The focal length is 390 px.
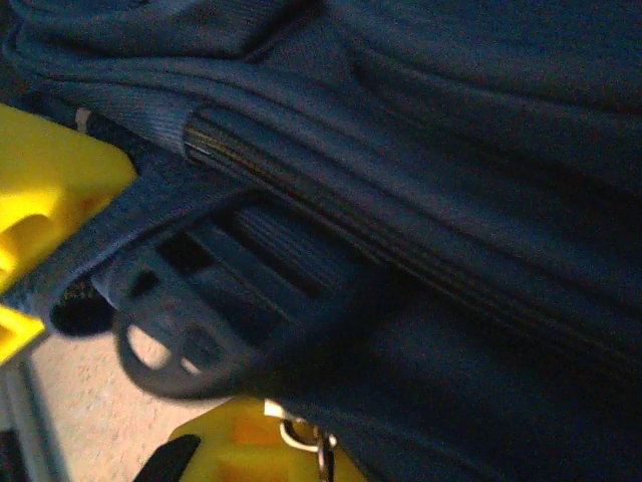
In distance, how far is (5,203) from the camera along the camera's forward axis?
0.244 feet

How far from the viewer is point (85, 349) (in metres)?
0.332

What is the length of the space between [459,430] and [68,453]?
359mm

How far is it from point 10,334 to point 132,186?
49 mm

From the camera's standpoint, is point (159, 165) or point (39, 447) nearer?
point (159, 165)

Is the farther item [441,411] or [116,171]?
[116,171]

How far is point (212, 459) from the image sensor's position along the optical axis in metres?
0.057

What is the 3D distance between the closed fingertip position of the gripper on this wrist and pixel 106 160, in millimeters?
77

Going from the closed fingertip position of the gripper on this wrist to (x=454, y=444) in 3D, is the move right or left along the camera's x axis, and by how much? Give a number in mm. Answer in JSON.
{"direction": "right", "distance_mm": 19}

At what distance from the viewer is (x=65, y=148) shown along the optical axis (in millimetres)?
89

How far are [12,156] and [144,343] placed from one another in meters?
0.231

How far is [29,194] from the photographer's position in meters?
0.077

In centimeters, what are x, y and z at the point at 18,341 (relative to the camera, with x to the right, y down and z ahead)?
(-7.6, 2.4, 9.8)

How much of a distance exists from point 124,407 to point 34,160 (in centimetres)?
25.6

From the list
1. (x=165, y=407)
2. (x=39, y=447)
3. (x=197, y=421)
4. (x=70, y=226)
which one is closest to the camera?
(x=197, y=421)

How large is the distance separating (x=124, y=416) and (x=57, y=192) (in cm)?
25.4

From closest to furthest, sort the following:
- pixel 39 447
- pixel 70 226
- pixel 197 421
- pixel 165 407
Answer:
1. pixel 197 421
2. pixel 70 226
3. pixel 165 407
4. pixel 39 447

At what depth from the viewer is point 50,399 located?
13.65 inches

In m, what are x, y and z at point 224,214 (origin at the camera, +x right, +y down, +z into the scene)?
(-0.021, -0.006, 0.083)

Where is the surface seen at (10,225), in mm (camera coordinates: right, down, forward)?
(-63, -4, 78)

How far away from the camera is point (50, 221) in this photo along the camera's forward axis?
86mm

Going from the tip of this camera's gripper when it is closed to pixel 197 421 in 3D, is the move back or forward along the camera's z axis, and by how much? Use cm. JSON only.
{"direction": "back", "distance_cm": 2.5}

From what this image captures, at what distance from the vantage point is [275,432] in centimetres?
7.3

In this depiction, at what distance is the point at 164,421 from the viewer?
0.837 feet

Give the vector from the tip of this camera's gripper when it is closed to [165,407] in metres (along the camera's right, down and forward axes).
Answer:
(-0.105, 0.072, 0.165)

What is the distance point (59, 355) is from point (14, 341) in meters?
0.316
